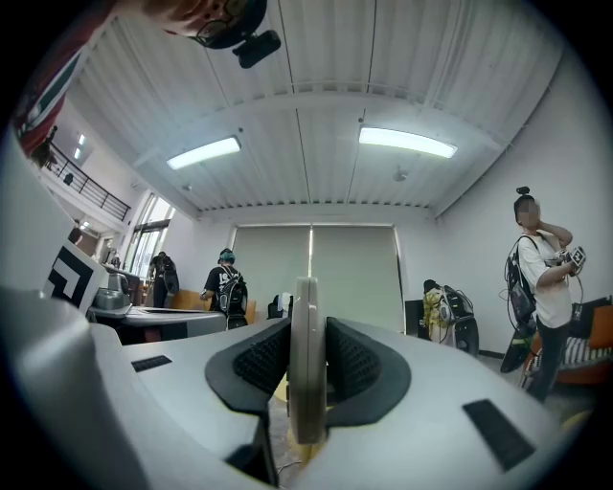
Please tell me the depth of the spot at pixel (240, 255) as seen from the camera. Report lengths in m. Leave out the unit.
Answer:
3.273
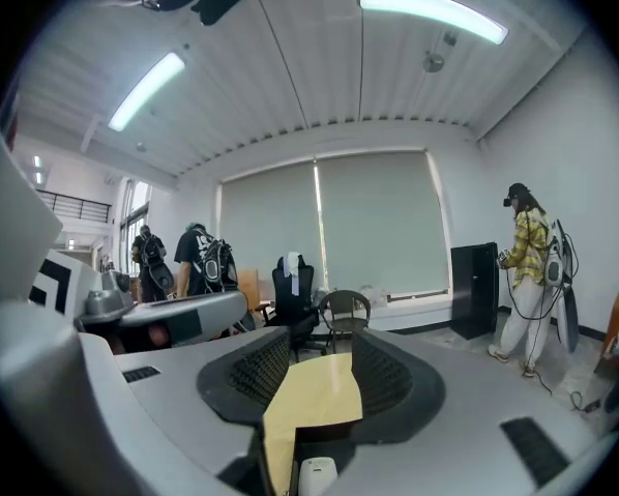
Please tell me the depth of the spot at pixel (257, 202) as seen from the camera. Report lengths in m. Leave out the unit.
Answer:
2.693
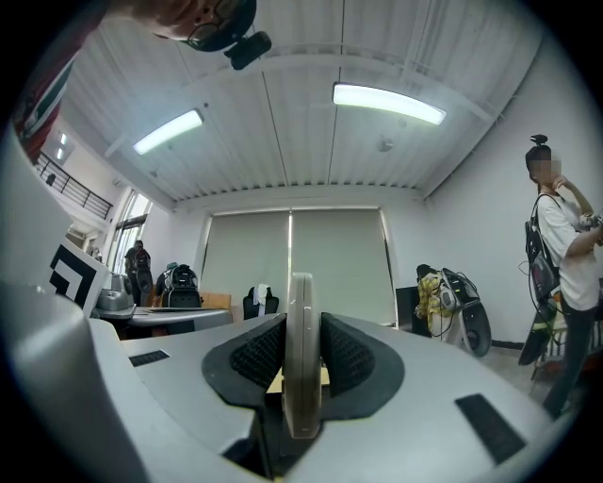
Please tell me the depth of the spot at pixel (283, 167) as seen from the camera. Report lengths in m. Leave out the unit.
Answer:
2.336
